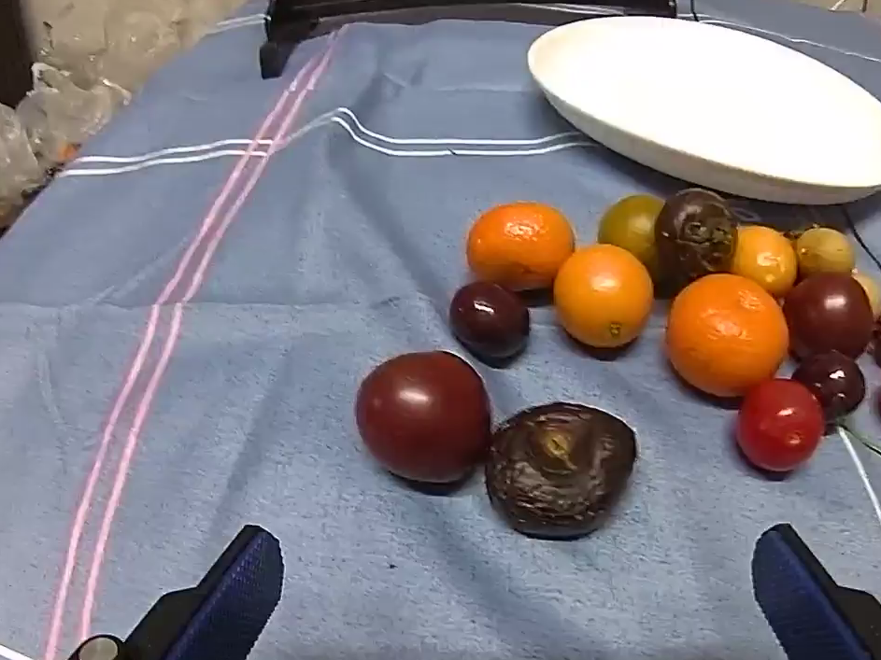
(1) What is the direct line distance between the dark passion fruit at pixel (560, 465) and the white oval plate at pixel (716, 106)? Roughly is fine.
Solution: ~30 cm
(2) Ranking the dark passion fruit at pixel (560, 465) and the white oval plate by distance from the camera, which comes out farther?
Solution: the white oval plate
(3) How much jaw opening does the dark passion fruit at pixel (560, 465) require? Roughly is fine.
Solution: ~4 cm
